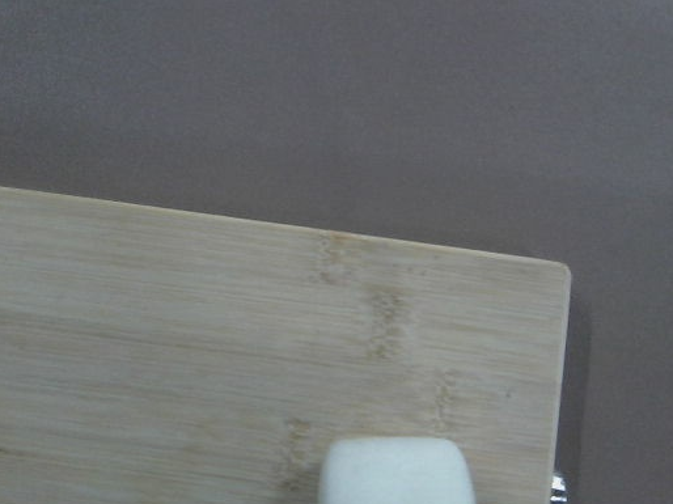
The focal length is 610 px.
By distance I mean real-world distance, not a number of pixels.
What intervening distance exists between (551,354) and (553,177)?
0.187 ft

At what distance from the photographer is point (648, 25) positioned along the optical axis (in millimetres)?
197

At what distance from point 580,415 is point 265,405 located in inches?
3.69

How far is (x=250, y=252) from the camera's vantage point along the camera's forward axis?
0.17 meters

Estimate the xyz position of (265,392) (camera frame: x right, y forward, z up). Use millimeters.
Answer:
(-20, 169, -39)

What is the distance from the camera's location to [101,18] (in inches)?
7.91

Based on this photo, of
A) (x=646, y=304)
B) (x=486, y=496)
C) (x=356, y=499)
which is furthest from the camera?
(x=646, y=304)

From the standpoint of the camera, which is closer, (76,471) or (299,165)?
(76,471)

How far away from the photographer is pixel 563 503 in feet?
0.56

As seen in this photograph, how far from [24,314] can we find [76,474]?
4.7 centimetres

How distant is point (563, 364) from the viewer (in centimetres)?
18.3

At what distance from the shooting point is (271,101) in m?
0.20

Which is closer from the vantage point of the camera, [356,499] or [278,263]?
[356,499]

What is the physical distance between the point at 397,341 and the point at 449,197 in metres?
0.05

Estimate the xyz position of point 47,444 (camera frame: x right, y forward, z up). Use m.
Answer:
(-0.079, 0.169, -0.053)

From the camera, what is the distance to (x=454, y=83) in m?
0.20

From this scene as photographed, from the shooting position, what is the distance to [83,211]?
0.18 metres

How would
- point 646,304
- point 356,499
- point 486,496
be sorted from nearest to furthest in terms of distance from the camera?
point 356,499 < point 486,496 < point 646,304

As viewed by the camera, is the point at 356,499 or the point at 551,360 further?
the point at 551,360

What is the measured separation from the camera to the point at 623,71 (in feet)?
0.64

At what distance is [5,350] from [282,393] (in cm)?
7.8

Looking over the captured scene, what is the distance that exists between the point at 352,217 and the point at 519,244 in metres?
0.05

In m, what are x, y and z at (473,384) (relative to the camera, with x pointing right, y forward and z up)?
(0.038, 0.168, -0.037)
